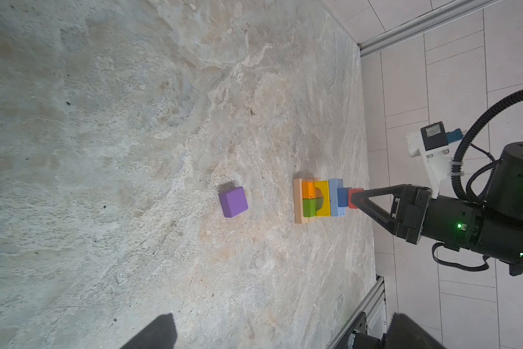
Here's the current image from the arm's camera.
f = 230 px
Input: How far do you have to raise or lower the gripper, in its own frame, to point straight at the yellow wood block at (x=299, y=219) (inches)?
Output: 5.3 inches down
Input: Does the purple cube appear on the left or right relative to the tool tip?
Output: Left
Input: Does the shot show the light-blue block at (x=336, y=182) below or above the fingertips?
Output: Above
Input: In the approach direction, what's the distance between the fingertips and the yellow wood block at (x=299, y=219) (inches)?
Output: 11.3 inches
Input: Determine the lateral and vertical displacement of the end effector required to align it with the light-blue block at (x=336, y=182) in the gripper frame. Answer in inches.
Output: 3.8 inches right and 2.8 inches down
